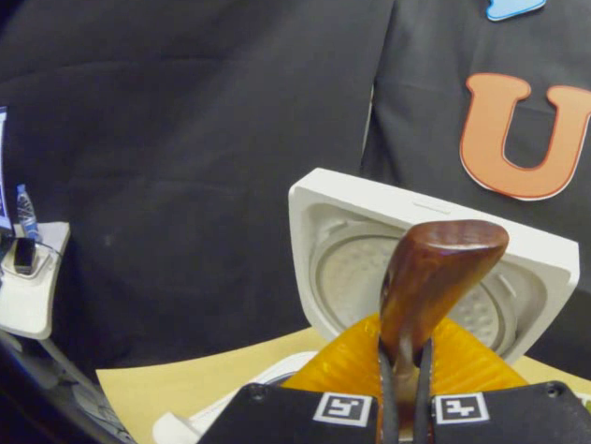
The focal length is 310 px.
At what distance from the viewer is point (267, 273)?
1003mm

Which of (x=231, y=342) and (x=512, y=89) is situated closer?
(x=512, y=89)

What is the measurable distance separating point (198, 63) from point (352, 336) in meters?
1.006

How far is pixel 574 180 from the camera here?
1.342ft

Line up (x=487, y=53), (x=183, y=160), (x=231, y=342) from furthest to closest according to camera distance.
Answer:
(x=231, y=342), (x=183, y=160), (x=487, y=53)

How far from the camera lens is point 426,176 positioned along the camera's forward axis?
698mm

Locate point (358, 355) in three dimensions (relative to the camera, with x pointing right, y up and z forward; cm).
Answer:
(2.0, -5.9, 10.6)

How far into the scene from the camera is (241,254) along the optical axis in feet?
3.357

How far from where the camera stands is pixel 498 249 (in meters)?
0.068

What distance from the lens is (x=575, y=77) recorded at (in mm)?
344

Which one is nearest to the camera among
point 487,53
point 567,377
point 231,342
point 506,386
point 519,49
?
point 506,386

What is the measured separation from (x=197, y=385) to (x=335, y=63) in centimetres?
85.3

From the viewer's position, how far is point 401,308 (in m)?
0.090

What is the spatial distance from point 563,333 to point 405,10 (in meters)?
1.092

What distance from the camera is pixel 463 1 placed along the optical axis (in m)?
0.514

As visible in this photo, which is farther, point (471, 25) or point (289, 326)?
point (289, 326)

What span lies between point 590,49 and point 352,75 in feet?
2.001

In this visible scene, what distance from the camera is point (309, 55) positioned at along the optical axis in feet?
2.300

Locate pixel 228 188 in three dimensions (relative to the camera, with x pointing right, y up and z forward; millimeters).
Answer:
(-223, 114, 967)

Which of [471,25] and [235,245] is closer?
[471,25]

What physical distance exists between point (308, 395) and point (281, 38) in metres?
0.920

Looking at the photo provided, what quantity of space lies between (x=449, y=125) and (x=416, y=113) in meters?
0.106

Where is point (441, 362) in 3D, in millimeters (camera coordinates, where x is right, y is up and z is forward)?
(47, -60, 89)
